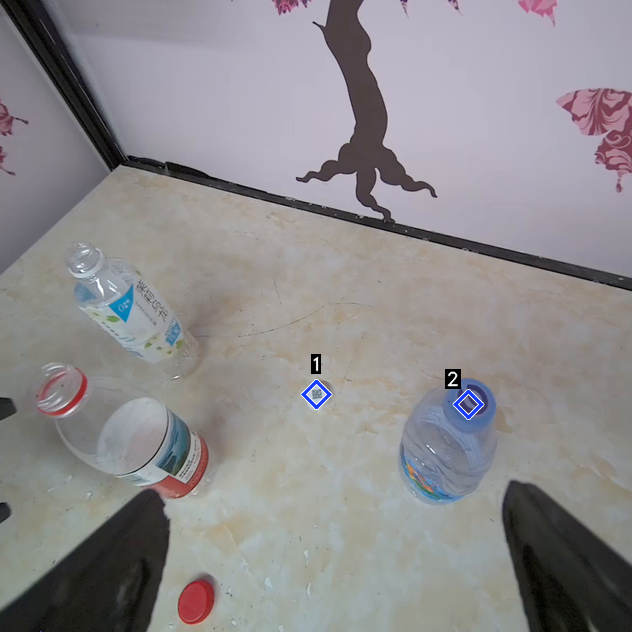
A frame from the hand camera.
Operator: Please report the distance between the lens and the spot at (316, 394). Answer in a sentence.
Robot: The spot at (316, 394) is at a depth of 43.8 cm.
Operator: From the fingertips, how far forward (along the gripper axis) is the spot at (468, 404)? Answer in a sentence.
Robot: To be level with the spot at (468, 404), the gripper must still advance 11.8 cm.
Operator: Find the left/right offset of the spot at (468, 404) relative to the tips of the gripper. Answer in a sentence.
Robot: Taken left-right from the claw, the spot at (468, 404) is located 8.5 cm right.
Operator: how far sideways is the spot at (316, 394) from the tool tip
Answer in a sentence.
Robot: The arm's lateral step to align the jaws with the spot at (316, 394) is 2.8 cm left.
